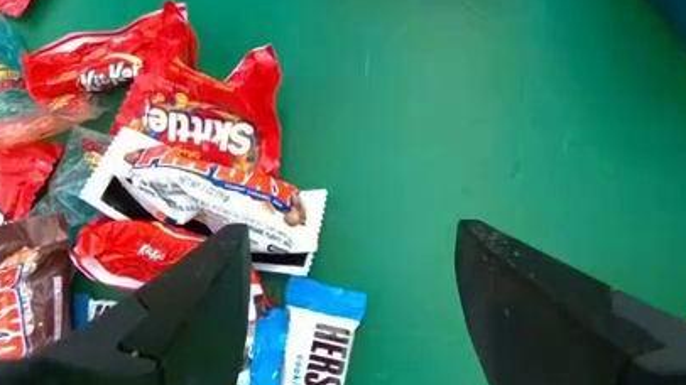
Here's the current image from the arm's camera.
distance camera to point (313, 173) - 0.249 metres.
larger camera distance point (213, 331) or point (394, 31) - Point (394, 31).
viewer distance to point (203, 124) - 0.237 metres.
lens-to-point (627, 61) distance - 0.262 metres.
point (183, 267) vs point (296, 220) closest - Point (183, 267).
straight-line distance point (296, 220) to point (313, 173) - 0.033 metres.
